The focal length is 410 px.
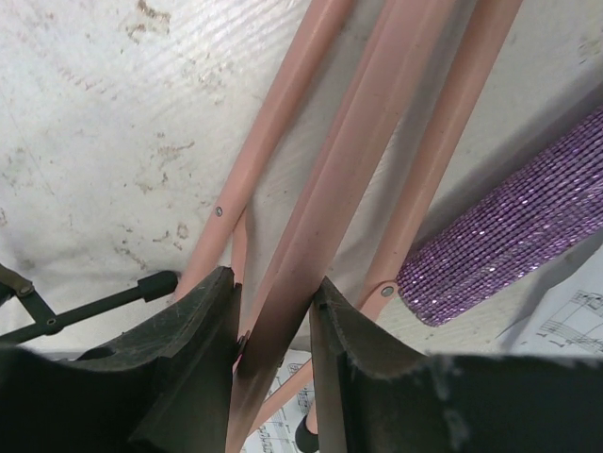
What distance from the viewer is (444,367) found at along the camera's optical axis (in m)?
0.03

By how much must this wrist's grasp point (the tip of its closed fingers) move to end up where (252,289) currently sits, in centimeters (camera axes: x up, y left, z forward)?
(0.1, 0.3, -3.1)

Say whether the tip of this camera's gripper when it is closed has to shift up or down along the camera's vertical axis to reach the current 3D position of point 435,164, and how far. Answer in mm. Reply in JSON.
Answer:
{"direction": "up", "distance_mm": 44}

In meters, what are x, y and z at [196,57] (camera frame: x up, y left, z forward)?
(0.074, 0.046, 0.177)

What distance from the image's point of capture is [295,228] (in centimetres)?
11.8

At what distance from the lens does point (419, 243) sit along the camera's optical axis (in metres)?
0.21

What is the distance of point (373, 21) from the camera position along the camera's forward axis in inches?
6.47

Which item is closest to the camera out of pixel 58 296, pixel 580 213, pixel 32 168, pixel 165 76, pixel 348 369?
pixel 348 369

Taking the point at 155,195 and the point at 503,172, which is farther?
the point at 155,195

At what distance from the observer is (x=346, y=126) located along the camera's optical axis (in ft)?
0.35

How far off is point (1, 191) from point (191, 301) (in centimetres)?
19.3

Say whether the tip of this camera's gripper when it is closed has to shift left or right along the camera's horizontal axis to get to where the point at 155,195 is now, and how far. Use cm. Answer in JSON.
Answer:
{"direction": "left", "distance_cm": 6.7}

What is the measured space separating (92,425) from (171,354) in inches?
1.73

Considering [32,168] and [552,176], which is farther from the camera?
[32,168]

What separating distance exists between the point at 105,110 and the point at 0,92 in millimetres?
54

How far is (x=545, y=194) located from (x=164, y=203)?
0.18m

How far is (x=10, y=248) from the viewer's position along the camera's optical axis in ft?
0.81

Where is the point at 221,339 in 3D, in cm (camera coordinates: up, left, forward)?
(-2.3, 1.6, 8.2)

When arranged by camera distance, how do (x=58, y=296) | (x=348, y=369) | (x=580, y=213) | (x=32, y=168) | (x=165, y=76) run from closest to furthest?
(x=348, y=369) < (x=580, y=213) < (x=165, y=76) < (x=32, y=168) < (x=58, y=296)

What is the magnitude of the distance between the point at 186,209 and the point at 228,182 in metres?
0.03

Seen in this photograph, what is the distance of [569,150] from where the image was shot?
0.520 ft

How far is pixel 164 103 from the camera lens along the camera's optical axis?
0.621ft

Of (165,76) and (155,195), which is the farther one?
(155,195)

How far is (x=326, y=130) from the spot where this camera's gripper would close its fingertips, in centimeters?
7.8

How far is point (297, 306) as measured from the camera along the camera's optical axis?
0.10m

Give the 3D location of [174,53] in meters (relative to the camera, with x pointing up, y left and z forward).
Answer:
(0.076, 0.056, 0.177)

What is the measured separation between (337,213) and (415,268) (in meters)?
0.10
